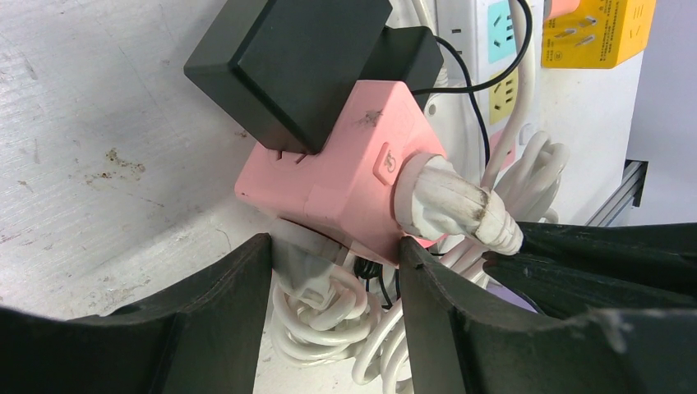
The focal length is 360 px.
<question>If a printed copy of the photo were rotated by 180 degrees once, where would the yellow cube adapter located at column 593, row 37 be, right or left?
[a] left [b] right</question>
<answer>[a]</answer>
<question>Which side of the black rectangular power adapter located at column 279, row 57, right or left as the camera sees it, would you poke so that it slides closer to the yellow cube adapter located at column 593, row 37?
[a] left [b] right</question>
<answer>[a]</answer>
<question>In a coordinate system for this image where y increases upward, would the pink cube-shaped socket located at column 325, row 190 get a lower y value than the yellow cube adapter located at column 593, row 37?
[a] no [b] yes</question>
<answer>[b]</answer>
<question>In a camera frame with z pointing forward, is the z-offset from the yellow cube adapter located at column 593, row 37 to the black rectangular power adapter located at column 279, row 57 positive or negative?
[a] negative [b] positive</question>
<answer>[a]</answer>
